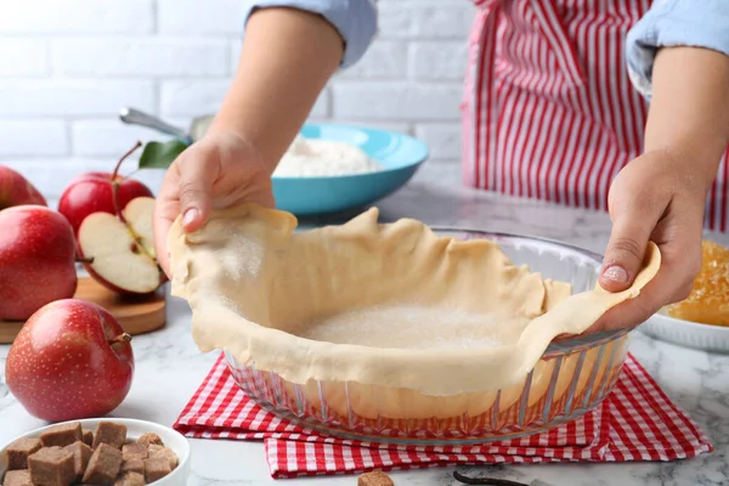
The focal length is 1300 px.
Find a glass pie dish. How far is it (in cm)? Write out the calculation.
Pixel: (462, 411)
Edges: (265, 407), (629, 331)
Size in pixels = √((629 - 265)² + (407 - 331)²) = 372 px
True size ≈ 22.3 cm
Depth = focal length · true size / size in pixels = 1300 · 22.3 / 372 = 77.9 cm
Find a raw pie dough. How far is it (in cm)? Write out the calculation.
Pixel: (377, 305)
Edges: (173, 280), (636, 294)
Size in pixels = √((636 - 173)² + (294 - 280)²) = 463 px
True size ≈ 32.3 cm
Depth = focal length · true size / size in pixels = 1300 · 32.3 / 463 = 90.7 cm
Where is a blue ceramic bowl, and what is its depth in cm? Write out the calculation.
Pixel: (355, 185)
Edges: (276, 202), (424, 143)
Size in pixels = √((424 - 276)² + (202 - 143)²) = 159 px
True size ≈ 15.7 cm
Depth = focal length · true size / size in pixels = 1300 · 15.7 / 159 = 128.4 cm
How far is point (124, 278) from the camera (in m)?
1.025
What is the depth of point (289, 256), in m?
0.944
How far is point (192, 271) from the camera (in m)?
0.825
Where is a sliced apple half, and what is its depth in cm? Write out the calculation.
Pixel: (122, 248)
Edges: (112, 214), (134, 293)
Size in pixels = √((134 - 112)² + (293 - 214)²) = 82 px
True size ≈ 6.6 cm
Depth = focal length · true size / size in pixels = 1300 · 6.6 / 82 = 104.6 cm
